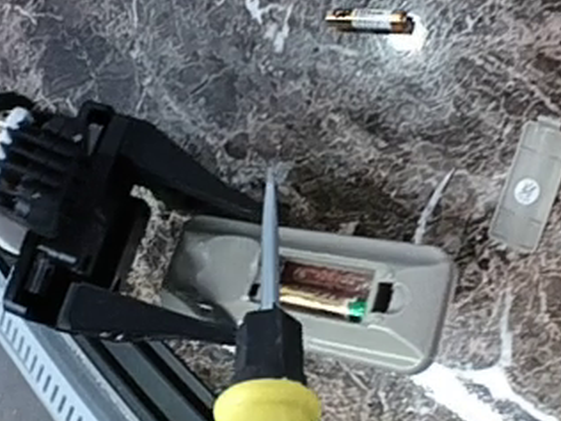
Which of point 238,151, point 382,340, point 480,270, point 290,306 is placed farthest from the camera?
point 238,151

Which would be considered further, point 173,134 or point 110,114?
point 173,134

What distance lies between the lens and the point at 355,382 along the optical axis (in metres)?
0.301

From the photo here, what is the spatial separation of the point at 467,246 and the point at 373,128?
0.075 meters

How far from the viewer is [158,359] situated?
372 millimetres

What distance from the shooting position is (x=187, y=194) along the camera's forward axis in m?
0.261

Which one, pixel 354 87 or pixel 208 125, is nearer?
pixel 354 87

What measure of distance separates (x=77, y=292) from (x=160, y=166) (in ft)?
0.208

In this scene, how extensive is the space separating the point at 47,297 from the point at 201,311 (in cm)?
6.7

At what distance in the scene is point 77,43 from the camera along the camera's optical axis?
17.06 inches

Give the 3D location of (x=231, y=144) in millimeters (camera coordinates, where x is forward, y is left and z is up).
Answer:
(349, 28, 38)

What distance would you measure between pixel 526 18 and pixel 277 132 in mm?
145

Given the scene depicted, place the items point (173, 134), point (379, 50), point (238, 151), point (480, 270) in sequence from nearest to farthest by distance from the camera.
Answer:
point (480, 270), point (379, 50), point (238, 151), point (173, 134)

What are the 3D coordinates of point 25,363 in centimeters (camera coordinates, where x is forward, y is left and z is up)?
(44.6, 20.1, -12.4)

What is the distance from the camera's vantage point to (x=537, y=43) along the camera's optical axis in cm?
25.7

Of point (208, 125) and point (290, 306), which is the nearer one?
point (290, 306)

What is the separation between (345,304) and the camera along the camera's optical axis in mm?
227

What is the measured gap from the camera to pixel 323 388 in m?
0.310

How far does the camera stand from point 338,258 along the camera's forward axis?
0.236 m

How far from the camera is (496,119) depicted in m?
0.268

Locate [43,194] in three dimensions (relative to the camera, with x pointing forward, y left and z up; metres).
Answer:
(0.178, 0.073, 0.004)

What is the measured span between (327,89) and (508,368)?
0.167m

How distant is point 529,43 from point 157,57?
0.235 metres
